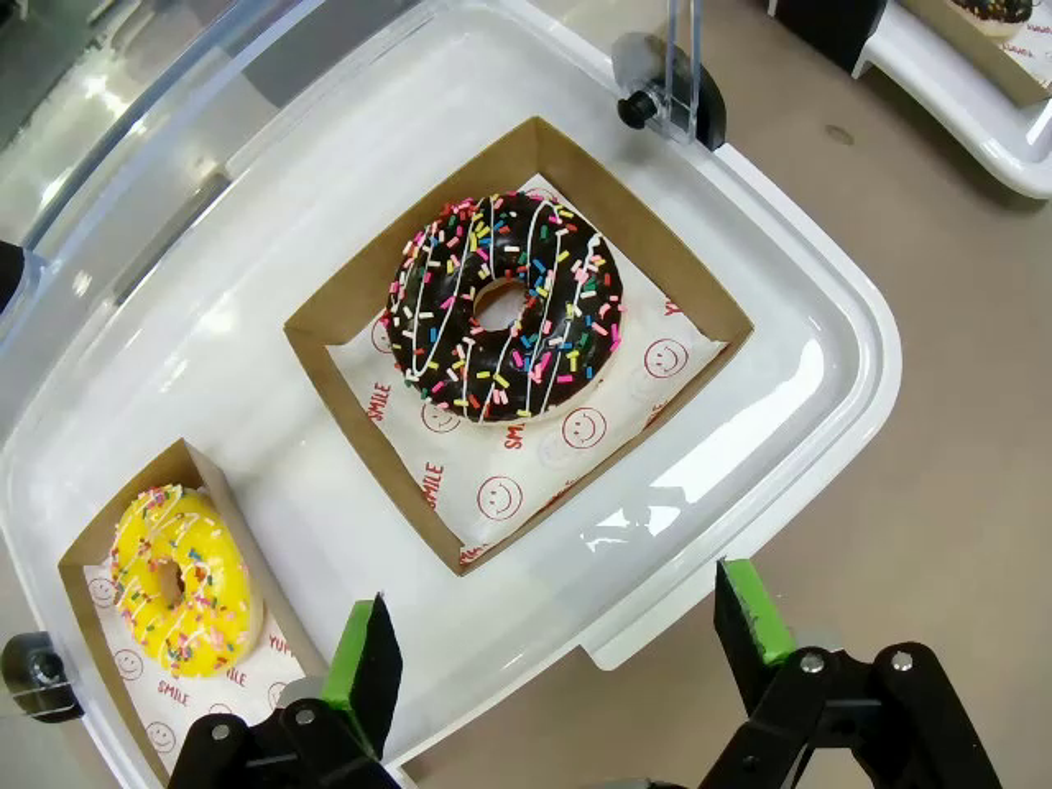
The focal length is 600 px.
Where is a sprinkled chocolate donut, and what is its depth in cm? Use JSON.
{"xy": [510, 373], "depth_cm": 21.1}
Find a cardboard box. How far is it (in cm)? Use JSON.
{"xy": [531, 148], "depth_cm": 24.3}
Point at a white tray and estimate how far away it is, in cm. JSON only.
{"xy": [194, 362], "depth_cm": 28.3}
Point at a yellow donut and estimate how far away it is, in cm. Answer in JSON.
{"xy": [188, 604], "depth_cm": 22.9}
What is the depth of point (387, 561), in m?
0.250
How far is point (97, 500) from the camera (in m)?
0.285
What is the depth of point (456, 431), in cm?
24.4
